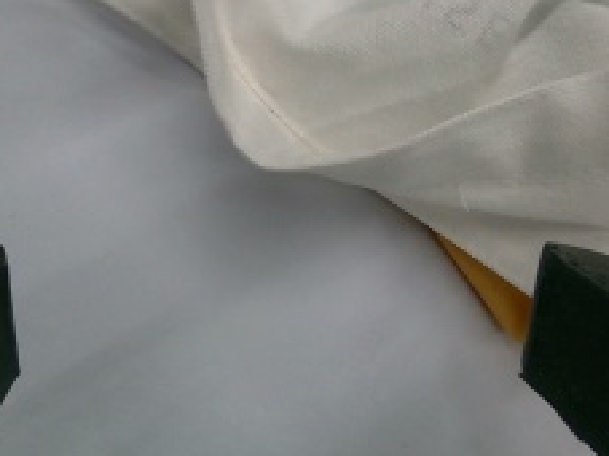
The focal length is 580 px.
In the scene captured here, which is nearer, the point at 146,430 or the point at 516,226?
the point at 146,430

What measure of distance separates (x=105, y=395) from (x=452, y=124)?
0.107m

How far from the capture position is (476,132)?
14.4 centimetres

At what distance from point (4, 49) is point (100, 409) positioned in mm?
111

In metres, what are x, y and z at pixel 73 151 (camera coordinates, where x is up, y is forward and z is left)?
(0.022, 0.162, 0.067)

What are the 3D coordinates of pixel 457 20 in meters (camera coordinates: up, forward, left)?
(0.051, 0.151, -0.037)

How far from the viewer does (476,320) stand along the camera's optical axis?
18.8cm

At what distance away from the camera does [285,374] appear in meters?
0.160

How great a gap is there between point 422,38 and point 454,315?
8.3cm

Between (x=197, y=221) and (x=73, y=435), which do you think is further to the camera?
(x=197, y=221)

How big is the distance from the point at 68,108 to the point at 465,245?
0.122m

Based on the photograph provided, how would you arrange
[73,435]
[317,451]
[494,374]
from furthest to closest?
[494,374], [317,451], [73,435]

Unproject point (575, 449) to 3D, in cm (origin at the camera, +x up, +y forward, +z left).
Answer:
(-6.5, 18.4, -7.8)

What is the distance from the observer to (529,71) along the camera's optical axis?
17.0cm

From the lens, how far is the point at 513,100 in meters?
0.142

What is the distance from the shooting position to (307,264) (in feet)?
0.573

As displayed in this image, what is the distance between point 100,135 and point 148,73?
2.7cm

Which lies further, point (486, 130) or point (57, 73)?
point (57, 73)

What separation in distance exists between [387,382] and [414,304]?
0.026m

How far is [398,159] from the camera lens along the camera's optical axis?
0.145 metres

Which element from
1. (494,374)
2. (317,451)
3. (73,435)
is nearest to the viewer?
(73,435)

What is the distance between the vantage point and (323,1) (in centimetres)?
16.8

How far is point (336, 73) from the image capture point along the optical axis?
157 mm
